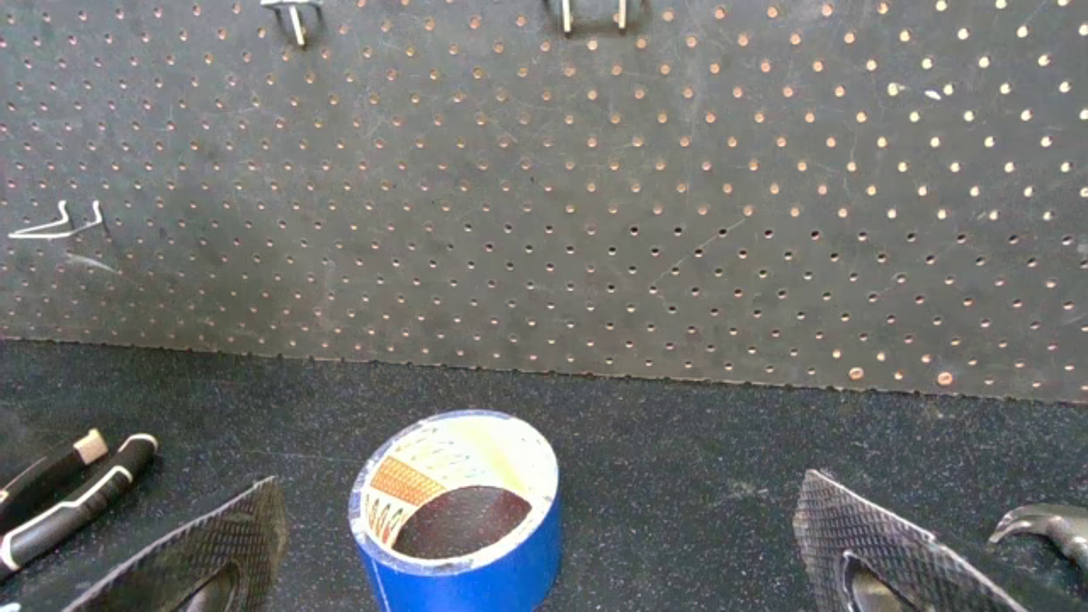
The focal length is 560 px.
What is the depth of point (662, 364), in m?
0.371
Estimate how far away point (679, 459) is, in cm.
31.4
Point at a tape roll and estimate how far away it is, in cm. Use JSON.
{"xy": [470, 451], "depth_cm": 28.1}
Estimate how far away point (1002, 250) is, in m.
0.304
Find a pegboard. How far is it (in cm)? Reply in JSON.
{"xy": [745, 189], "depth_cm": 31.3}
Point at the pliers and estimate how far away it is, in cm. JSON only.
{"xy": [31, 532], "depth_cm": 27.3}
